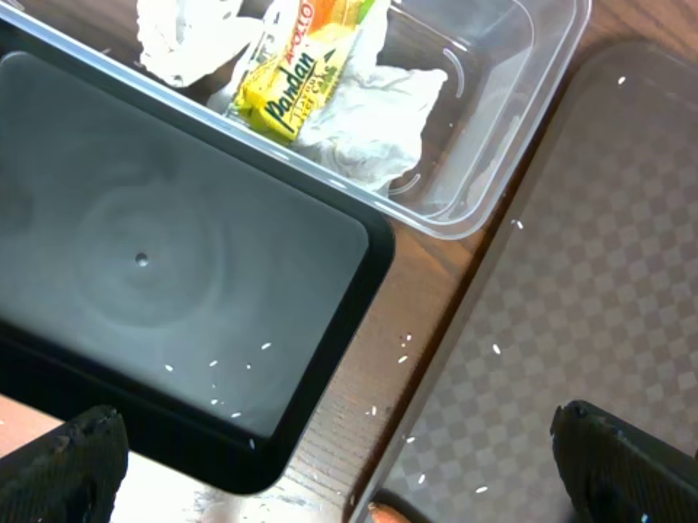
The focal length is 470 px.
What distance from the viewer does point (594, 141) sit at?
1.031 ft

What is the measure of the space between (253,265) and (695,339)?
30.9 centimetres

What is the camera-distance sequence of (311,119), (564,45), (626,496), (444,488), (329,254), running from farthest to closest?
(444,488), (329,254), (311,119), (564,45), (626,496)

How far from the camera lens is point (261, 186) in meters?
0.296

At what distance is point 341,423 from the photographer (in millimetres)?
320

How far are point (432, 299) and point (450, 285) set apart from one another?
0.015 m

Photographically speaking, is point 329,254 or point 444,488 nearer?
point 329,254

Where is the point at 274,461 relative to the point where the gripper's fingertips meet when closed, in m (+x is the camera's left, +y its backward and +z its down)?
(0.044, -0.200, 0.092)

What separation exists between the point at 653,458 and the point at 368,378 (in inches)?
10.11

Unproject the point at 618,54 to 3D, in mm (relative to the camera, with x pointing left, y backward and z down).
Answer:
(-175, -309, -135)

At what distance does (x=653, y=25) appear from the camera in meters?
0.311

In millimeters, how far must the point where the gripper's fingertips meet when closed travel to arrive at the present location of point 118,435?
44

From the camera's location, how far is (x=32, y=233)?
28.7cm

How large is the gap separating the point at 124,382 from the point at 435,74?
275 millimetres

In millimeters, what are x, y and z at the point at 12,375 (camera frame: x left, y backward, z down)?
(201, -273, 68)

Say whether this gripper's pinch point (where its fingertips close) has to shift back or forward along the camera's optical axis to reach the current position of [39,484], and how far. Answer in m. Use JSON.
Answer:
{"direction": "back", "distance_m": 0.024}

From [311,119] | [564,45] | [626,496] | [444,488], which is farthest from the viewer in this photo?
[444,488]

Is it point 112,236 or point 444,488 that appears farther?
point 444,488

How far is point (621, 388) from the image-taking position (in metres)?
0.332

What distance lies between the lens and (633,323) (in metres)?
0.328

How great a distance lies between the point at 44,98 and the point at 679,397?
0.465 m

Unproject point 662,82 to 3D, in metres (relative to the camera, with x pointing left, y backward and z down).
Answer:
(-0.206, -0.314, -0.118)

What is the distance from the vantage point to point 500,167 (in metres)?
0.212

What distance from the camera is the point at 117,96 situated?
0.283 meters

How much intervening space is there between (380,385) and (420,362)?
0.104 feet

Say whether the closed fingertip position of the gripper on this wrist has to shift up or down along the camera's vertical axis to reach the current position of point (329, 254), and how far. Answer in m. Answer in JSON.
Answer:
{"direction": "up", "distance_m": 0.038}

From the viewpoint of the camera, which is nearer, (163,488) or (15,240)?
(15,240)
